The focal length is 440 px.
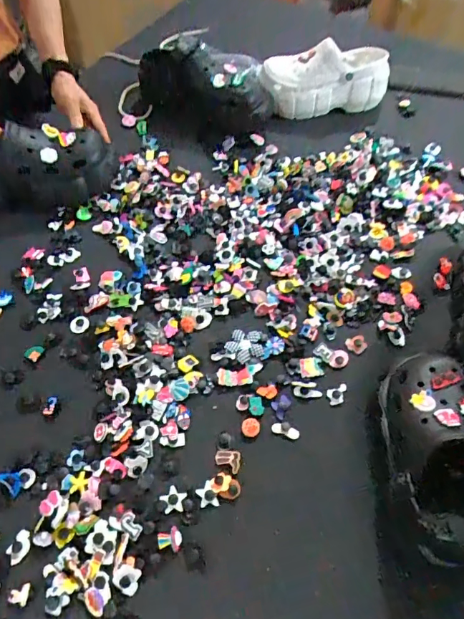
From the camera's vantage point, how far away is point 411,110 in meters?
0.897

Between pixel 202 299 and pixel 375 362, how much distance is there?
0.832ft

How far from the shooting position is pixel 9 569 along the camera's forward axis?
0.459m

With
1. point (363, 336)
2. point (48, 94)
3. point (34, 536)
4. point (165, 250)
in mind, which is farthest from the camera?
point (48, 94)

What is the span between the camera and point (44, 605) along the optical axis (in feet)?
1.452

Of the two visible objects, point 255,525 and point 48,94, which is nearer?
point 255,525

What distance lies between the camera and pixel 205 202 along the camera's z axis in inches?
29.03

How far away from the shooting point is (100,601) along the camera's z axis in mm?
443

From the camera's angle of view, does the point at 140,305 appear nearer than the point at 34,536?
No

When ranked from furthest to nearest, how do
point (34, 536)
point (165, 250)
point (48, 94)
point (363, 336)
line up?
point (48, 94) > point (165, 250) > point (363, 336) > point (34, 536)

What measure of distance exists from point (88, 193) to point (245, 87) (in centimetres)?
34.8

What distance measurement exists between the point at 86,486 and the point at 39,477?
0.059 m

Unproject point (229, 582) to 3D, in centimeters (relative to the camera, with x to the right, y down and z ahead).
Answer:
(-0.3, 28.9, 46.5)

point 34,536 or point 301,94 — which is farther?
point 301,94

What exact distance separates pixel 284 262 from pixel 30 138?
1.418 ft

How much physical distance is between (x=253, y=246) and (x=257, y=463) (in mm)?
326

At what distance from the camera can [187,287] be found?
0.642 metres

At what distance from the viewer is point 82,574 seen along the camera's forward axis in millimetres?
453

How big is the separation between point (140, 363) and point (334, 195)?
428 mm

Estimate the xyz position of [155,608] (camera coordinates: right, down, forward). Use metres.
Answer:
(-0.078, 0.304, 0.447)

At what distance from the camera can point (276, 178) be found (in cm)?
76.0

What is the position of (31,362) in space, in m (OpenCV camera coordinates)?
(-0.263, 0.069, 0.577)

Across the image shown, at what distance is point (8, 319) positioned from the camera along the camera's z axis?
0.629 meters
